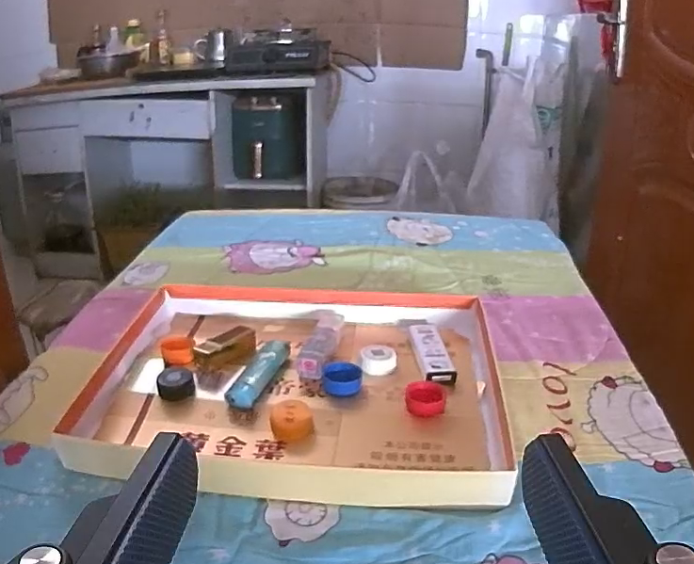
measured distance the surface at (349, 76) to the surface at (336, 469): 206.6 centimeters
the surface at (572, 367) depth (from camera): 47.2 centimeters
sensor-to-surface at (336, 469) distance: 32.5 centimeters
